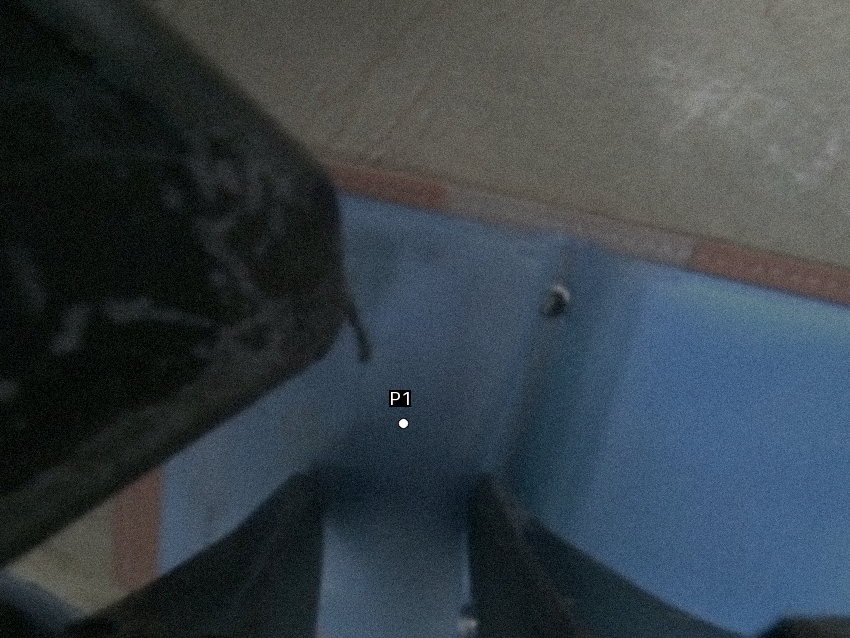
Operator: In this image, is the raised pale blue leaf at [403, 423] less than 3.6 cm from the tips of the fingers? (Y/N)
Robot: Y.
